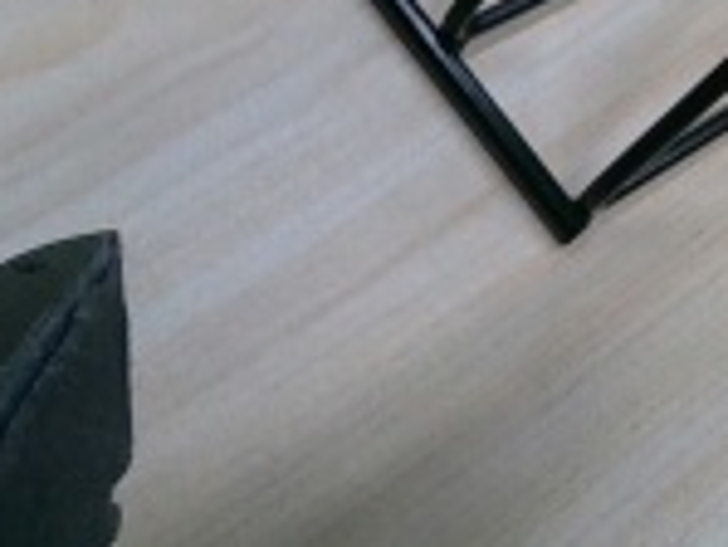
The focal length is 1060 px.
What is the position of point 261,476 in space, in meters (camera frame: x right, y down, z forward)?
(-0.013, 0.025, 0.132)

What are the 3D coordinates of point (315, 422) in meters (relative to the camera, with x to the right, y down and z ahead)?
(-0.006, 0.019, 0.136)

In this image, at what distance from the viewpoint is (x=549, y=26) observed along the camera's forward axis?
0.547ft

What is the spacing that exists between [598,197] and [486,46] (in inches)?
1.22

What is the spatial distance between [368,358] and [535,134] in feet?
0.15

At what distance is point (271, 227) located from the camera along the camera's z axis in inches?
5.70

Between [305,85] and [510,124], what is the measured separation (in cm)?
3.1

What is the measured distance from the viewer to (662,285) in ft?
0.50

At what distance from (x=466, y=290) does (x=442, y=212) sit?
12mm

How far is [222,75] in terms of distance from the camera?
152mm

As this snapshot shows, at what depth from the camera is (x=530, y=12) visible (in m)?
0.17

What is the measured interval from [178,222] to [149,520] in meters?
0.04

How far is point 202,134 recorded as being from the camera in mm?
148

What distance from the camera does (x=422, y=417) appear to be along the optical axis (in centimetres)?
13.9

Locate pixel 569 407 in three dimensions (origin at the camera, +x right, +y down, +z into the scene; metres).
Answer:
(0.028, 0.018, 0.143)

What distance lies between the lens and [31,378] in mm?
75

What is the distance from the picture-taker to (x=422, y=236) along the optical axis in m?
0.15
